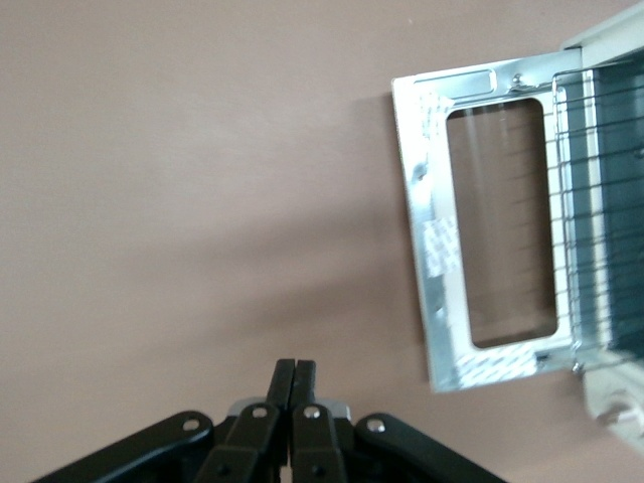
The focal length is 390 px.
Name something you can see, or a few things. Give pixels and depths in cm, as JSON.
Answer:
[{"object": "open door", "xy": [434, 252], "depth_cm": 34.8}]

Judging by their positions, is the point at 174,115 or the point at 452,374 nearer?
the point at 174,115

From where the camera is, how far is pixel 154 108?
0.340 m

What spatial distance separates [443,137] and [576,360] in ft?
0.822

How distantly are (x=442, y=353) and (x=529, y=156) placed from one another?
21.3 cm

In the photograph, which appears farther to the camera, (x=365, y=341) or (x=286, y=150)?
(x=365, y=341)

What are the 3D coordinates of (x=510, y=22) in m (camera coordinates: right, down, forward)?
(0.174, -0.208, 0.363)

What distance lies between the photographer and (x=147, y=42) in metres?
0.333

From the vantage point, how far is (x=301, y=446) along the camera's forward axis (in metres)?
0.090

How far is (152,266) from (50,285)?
9.3 cm

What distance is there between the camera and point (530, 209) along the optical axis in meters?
0.391

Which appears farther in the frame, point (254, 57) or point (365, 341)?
point (365, 341)

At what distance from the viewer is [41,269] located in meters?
0.349

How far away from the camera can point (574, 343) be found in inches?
14.51

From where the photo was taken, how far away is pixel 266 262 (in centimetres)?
37.0

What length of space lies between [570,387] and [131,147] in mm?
515

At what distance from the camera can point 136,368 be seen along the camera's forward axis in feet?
1.216

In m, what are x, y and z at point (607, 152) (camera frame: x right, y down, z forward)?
(0.246, -0.079, 0.336)
